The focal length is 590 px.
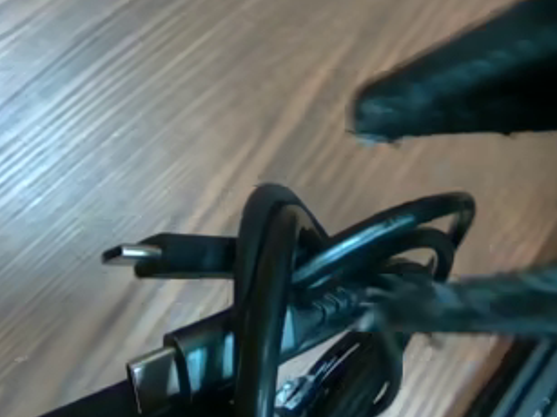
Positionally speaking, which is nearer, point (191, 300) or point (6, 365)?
point (6, 365)

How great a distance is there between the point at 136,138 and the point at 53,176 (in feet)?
0.14

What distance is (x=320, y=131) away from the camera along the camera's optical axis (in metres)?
0.33

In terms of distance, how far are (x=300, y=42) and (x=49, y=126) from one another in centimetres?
14.1

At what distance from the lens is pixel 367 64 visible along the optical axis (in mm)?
344

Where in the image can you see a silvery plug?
(156, 378)

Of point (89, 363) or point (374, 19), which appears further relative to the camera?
point (374, 19)

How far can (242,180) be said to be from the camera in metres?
0.30

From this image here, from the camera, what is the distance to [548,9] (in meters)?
0.10

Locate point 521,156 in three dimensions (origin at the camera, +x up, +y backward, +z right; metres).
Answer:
(0.033, -0.386, 0.156)

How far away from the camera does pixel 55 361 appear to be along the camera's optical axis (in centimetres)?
26.0

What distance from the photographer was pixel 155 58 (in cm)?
29.3

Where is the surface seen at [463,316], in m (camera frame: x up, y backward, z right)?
(-0.019, -0.102, 0.032)

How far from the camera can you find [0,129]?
0.26 m

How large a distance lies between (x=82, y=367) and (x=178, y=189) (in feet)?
0.31

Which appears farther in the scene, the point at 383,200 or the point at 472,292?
the point at 383,200

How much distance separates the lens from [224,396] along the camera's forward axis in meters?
0.10

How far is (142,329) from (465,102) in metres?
0.20
